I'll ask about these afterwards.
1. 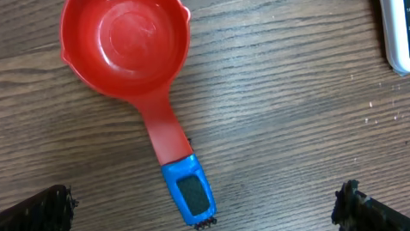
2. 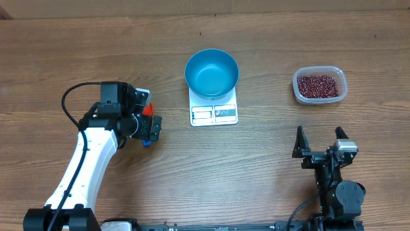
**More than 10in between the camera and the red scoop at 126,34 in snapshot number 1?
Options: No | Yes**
No

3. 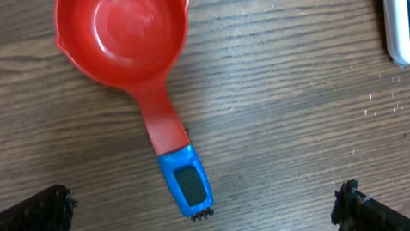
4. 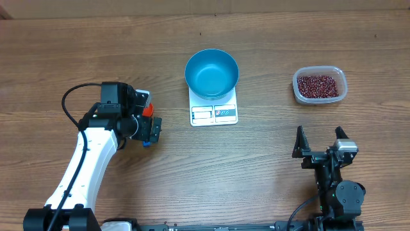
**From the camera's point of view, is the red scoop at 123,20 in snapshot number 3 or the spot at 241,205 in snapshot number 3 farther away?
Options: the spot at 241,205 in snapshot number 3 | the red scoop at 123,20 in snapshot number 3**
the spot at 241,205 in snapshot number 3

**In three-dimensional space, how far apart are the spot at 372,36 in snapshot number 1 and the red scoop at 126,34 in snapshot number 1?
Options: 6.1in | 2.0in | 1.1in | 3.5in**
6.1in

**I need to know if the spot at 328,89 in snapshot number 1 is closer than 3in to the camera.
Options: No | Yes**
No

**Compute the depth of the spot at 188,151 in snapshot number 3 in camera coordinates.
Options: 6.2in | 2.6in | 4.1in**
6.2in

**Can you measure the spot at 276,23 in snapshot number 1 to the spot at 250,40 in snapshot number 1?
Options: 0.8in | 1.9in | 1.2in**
0.8in

